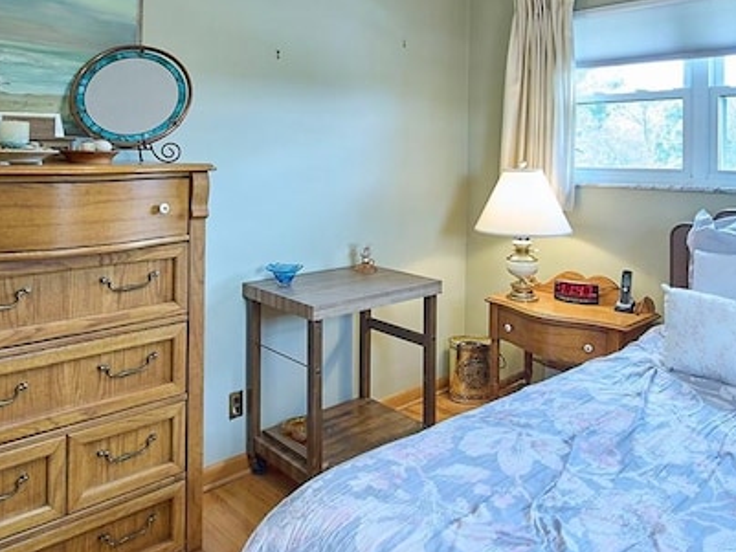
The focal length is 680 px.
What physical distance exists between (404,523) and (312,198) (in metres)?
2.09

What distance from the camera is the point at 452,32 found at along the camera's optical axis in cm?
367

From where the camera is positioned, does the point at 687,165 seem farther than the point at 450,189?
No

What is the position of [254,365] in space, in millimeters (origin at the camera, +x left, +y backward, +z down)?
(485, -2886, 384)

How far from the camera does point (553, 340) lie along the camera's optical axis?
3.05 m

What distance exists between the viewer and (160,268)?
2.04m

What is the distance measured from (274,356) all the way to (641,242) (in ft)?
5.88

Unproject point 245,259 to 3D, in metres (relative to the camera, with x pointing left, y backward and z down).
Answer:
(0.52, -2.85, -0.07)

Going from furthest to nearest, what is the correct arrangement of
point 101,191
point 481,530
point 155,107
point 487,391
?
point 487,391, point 155,107, point 101,191, point 481,530

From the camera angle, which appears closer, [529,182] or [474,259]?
[529,182]

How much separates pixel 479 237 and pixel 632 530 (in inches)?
109

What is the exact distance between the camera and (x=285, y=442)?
9.24 feet

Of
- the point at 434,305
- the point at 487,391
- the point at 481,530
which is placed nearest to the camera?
the point at 481,530

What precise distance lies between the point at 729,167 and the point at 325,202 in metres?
1.81

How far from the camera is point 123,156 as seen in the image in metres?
2.43

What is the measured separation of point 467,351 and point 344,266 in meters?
0.87

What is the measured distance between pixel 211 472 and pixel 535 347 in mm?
1537

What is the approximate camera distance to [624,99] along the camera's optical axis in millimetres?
3350

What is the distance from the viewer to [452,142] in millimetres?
3759

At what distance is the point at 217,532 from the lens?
2.48 metres

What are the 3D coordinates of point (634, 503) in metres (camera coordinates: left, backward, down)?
(-0.51, -1.28, 0.43)

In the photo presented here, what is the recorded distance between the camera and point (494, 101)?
3.70 m

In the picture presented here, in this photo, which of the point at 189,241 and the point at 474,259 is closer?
the point at 189,241
